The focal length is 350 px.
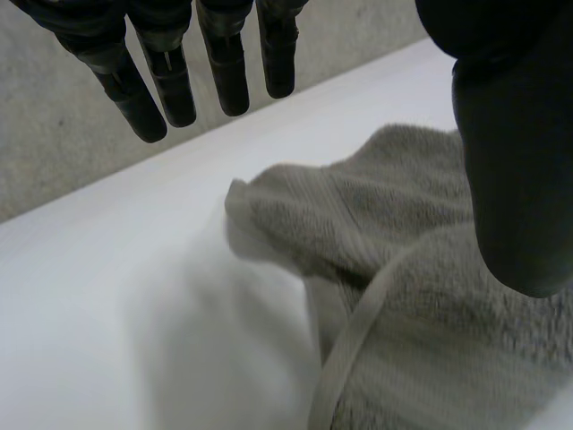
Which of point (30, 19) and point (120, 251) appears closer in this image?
point (120, 251)

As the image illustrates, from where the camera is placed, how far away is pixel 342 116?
56.4cm

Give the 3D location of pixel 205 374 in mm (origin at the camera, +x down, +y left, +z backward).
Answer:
(109, 57, -243)

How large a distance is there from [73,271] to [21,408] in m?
0.141

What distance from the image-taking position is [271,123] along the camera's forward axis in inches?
23.82

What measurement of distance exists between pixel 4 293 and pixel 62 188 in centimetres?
23.3

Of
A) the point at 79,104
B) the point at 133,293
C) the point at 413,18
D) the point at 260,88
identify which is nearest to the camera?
the point at 133,293

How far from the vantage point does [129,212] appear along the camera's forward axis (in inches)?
17.44

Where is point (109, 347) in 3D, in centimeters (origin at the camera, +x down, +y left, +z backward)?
(10.3, 14.2, -27.9)

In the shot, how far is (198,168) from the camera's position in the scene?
20.16 inches

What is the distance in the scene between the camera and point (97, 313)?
309 millimetres

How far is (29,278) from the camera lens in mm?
374

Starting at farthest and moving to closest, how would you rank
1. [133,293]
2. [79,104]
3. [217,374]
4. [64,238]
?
[79,104] → [64,238] → [133,293] → [217,374]

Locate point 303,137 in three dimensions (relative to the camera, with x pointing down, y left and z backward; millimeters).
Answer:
(-119, -25, -520)

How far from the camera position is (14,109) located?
487 mm

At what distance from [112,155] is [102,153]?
0.58 inches

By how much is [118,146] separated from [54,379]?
0.403 m

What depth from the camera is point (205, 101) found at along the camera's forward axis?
630mm

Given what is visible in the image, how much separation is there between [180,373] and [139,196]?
0.293 metres

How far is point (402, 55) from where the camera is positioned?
0.795 meters

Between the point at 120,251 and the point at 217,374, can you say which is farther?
the point at 120,251

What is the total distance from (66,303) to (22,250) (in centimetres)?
15.8

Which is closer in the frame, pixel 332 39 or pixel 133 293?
pixel 133 293
